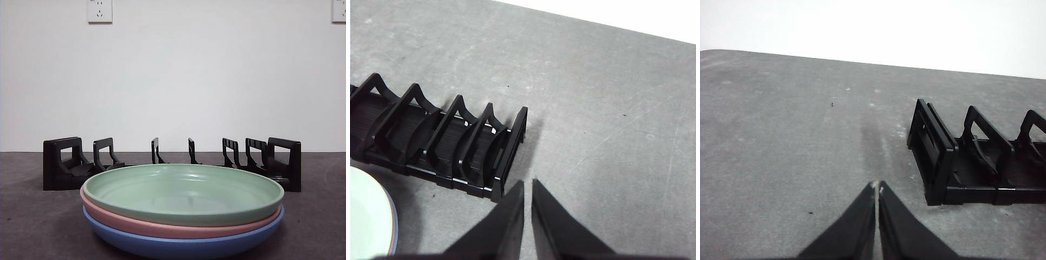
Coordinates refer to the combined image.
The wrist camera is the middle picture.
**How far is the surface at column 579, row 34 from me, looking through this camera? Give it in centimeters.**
60.1 cm

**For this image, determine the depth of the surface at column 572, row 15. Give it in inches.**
25.2 in

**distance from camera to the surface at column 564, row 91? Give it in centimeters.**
48.2 cm

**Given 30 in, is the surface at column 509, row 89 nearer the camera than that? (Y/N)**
Y

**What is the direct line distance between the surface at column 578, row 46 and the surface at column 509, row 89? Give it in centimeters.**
21.2 cm

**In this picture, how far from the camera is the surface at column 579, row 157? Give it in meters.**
0.397 m

